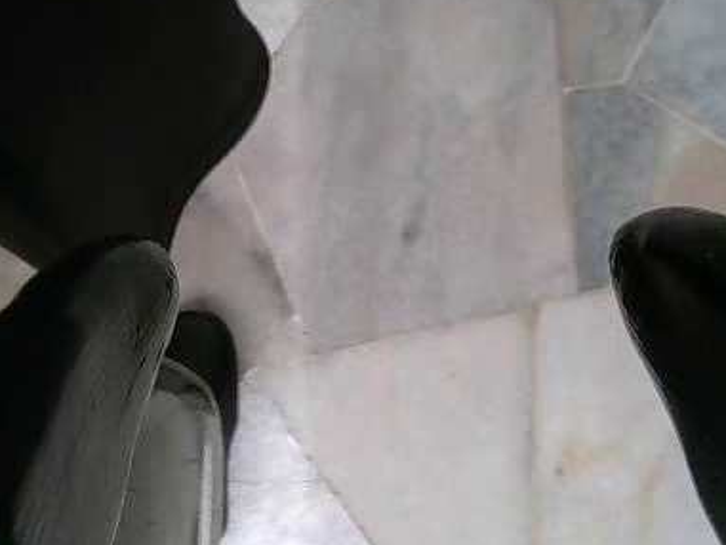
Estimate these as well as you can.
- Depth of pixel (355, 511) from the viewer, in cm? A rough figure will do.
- 63 centimetres
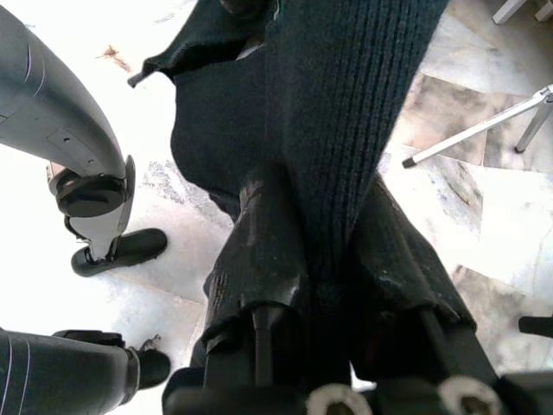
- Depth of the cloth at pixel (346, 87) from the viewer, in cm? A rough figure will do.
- 6 centimetres
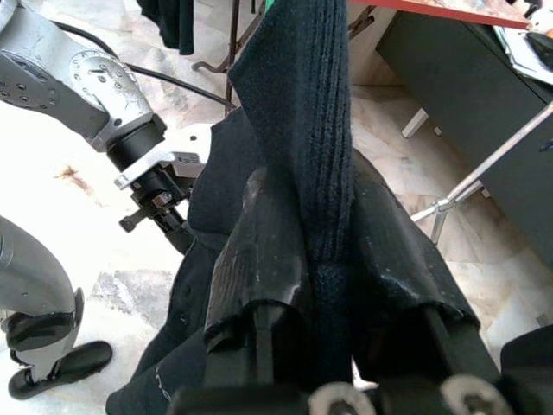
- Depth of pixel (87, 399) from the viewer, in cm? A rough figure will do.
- 76 centimetres
